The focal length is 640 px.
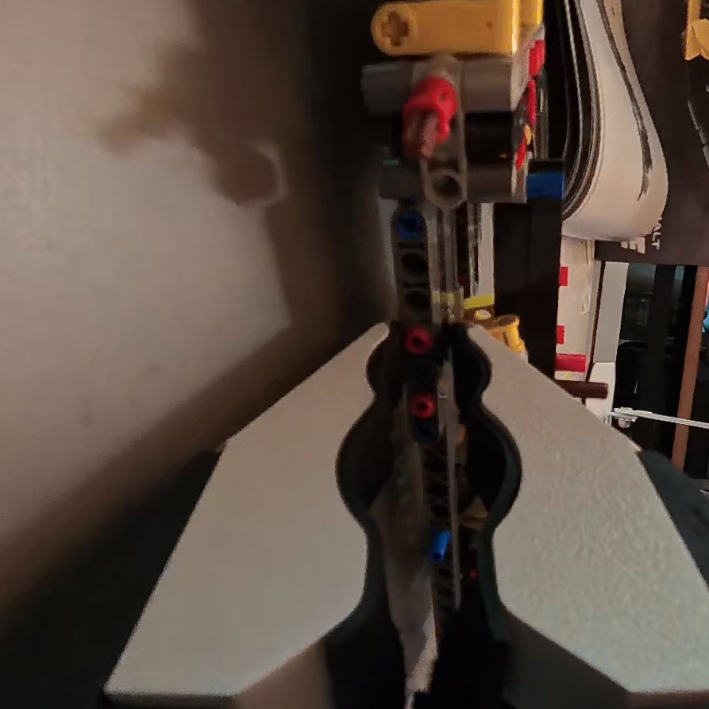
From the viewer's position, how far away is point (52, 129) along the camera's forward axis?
84 millimetres

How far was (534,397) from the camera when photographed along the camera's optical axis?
0.338 ft

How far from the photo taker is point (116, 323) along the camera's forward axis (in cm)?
9.5

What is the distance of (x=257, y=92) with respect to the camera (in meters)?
0.115

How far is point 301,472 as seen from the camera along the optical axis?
0.302ft

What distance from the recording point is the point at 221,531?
0.273 ft

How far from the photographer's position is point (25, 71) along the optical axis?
81 mm

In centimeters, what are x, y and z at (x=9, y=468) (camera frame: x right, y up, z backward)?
(-4.0, -1.4, -8.2)

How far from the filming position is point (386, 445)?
111mm

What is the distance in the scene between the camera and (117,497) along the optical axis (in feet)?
0.317
